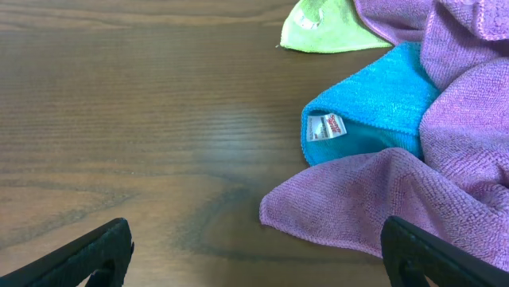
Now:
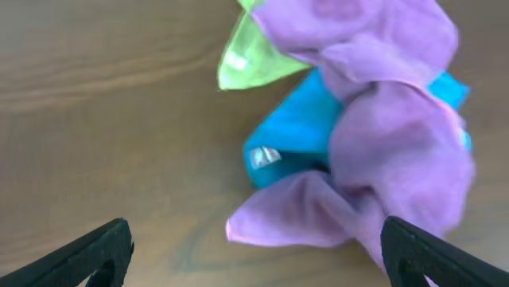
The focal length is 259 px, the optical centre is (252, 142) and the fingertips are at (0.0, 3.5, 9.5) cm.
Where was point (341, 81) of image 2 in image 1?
[452, 44]
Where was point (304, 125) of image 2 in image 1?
[386, 98]
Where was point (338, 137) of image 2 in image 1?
[445, 109]
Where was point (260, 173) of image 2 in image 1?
[315, 147]
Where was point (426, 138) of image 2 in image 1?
out of view
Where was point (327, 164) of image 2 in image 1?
[416, 148]
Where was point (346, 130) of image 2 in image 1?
[459, 101]
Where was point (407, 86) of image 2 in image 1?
out of view
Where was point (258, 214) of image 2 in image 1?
[310, 194]
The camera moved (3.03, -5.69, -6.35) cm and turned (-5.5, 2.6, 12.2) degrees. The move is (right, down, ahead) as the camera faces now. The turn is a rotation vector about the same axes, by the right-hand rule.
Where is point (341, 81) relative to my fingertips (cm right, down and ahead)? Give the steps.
In image 1: (452, 44)
Lens distortion: small
Without the rotation = (452, 44) rotated by (5.5, -2.6, -12.2) degrees = (415, -22)
Parallax in y = -22 - 81 = -103 px
Pixels from centre = -22 - 142 = -164 px
Depth = (focal length × move down - pixels from centre × move ahead) / parallax = (259 × (-5.69) - (-164) × (-6.35)) / (-103) = (-1473.71 - 1041.4) / (-103) = -2515.11 / (-103) = 24.4 cm
Right of the camera = (x - centre x) × depth / focal length = (341 - 252) × 24.4 / 259 = 8.4 cm
Down from the camera = (y - centre y) × depth / focal length = (81 - 142) × 24.4 / 259 = -5.7 cm
Offset = (right, down, depth) - fingertips = (8.4, -5.7, 24.4) - (0.0, 3.5, 9.5) = (8.4, -9.2, 14.9) cm
Between the fingers? no
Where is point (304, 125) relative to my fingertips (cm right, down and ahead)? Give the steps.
In image 1: (386, 98)
Lens distortion: small
Without the rotation = (386, 98) rotated by (5.5, -2.6, -12.2) degrees = (360, 47)
Parallax in y = 47 - 125 = -78 px
Pixels from centre = 47 - 142 = -95 px
Depth = (focal length × move down - pixels from centre × move ahead) / parallax = (259 × (-5.69) - (-95) × (-6.35)) / (-78) = (-1473.71 - 603.25) / (-78) = -2076.96 / (-78) = 26.6 cm
Right of the camera = (x - centre x) × depth / focal length = (304 - 252) × 26.6 / 259 = 5.3 cm
Down from the camera = (y - centre y) × depth / focal length = (125 - 142) × 26.6 / 259 = -1.7 cm
Offset = (right, down, depth) - fingertips = (5.3, -1.7, 26.6) - (0.0, 3.5, 9.5) = (5.3, -5.2, 17.1) cm
Between the fingers? no
